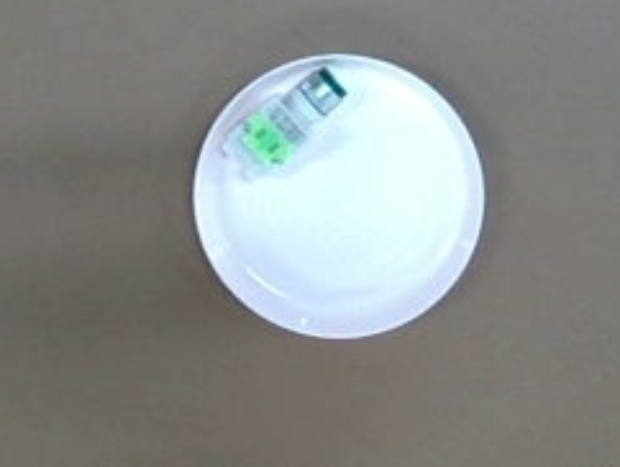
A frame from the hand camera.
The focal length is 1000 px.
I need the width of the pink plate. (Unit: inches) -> 7.4
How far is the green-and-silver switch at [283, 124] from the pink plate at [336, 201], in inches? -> 2.7
